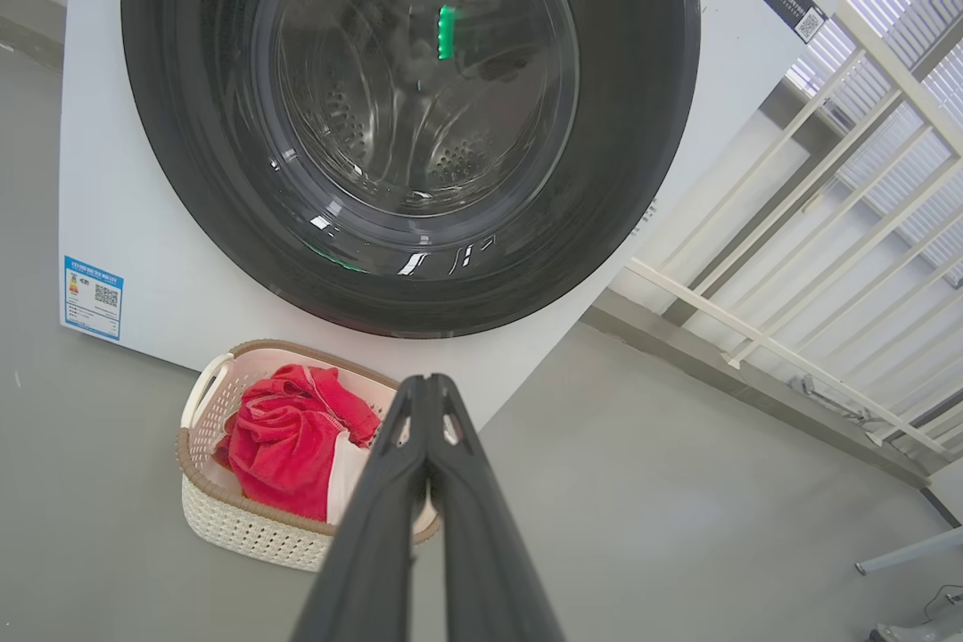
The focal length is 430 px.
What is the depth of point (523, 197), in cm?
47.9
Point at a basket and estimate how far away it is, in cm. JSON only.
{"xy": [272, 536], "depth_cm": 44.5}
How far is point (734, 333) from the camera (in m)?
1.732
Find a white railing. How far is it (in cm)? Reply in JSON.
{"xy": [862, 371], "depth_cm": 179.4}
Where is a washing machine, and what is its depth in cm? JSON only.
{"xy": [374, 176], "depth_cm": 47.6}
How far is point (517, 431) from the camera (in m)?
0.899
